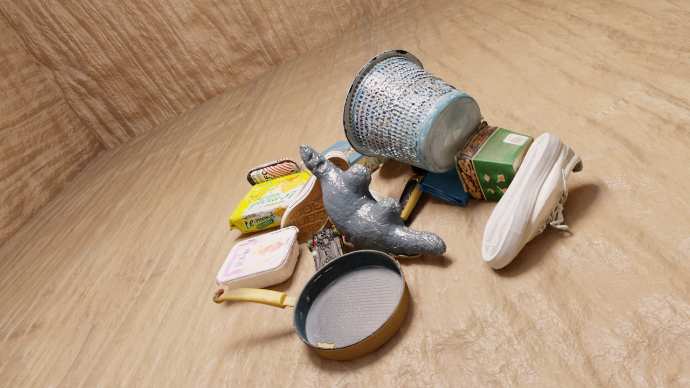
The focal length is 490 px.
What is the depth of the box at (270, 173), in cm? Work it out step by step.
Opposite edges: (246, 179), (298, 164)
Real size ≈ 14.5 cm
Size in the image = √((298 - 246)² + (179 - 164)²) = 54 px
Distance = focal length · real size / size in the image = 490 · 14.5 / 54 = 131.6 cm
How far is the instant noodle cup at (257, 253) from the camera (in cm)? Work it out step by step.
Opposite edges: (216, 276), (299, 252)
Real size ≈ 18.3 cm
Size in the image = √((299 - 216)² + (276 - 252)²) = 86 px
Distance = focal length · real size / size in the image = 490 · 18.3 / 86 = 104.3 cm
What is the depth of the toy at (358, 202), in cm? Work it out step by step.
Opposite edges: (301, 145), (419, 254)
Real size ≈ 30.1 cm
Size in the image = √((419 - 301)² + (254 - 145)²) = 161 px
Distance = focal length · real size / size in the image = 490 · 30.1 / 161 = 91.6 cm
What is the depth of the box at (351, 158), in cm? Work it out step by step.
Opposite edges: (326, 149), (378, 167)
Real size ≈ 14.4 cm
Size in the image = √((378 - 326)² + (167 - 149)²) = 55 px
Distance = focal length · real size / size in the image = 490 · 14.4 / 55 = 128.3 cm
